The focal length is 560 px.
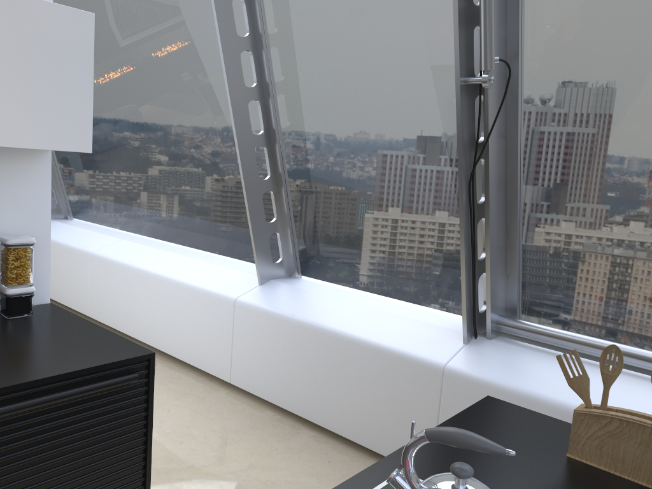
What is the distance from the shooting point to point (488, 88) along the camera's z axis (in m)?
2.43

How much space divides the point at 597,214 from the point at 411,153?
0.99 metres

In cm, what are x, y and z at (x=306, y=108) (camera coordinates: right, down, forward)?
(-12, -83, 344)

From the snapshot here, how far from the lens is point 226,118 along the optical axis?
3.96 metres

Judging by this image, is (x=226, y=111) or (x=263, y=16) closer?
(x=263, y=16)

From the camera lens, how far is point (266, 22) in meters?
3.42

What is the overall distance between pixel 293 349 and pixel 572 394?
1.57m

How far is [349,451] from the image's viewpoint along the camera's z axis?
3.10m

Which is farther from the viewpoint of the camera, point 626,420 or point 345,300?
point 345,300

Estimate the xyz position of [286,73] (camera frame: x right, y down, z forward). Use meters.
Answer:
(-0.24, -1.05, 3.45)

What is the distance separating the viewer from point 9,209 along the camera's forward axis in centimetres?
229

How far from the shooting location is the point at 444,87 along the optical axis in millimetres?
2800

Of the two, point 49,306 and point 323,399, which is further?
point 323,399

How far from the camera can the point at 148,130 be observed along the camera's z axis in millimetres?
4662

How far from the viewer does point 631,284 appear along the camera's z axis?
2.52 meters

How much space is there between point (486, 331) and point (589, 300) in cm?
50

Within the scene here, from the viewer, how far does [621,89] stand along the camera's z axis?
2294 mm

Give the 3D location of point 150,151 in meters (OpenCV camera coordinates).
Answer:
(-1.47, -0.78, 4.74)

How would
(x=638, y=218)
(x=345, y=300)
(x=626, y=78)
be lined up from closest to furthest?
(x=626, y=78)
(x=638, y=218)
(x=345, y=300)

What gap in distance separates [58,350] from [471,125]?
1904 mm

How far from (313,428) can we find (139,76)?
303 cm

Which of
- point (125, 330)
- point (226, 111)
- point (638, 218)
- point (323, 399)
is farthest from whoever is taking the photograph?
point (125, 330)

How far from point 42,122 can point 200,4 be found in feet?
6.84
